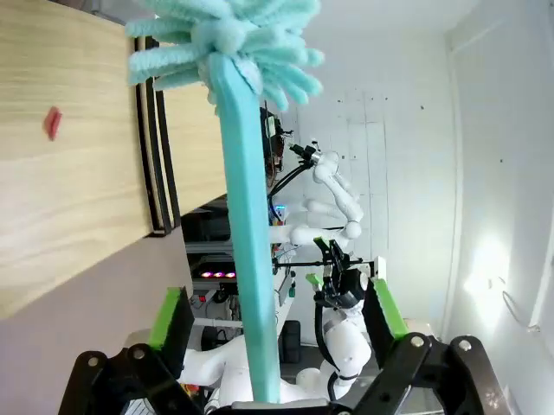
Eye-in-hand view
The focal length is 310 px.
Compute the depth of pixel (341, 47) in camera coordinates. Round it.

about 116 in

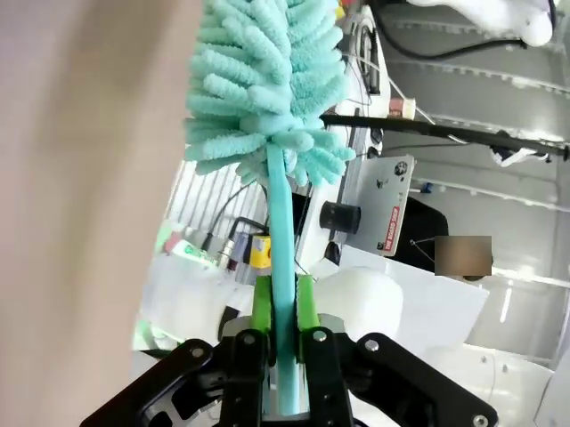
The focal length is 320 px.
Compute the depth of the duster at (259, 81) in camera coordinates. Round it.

about 6 in

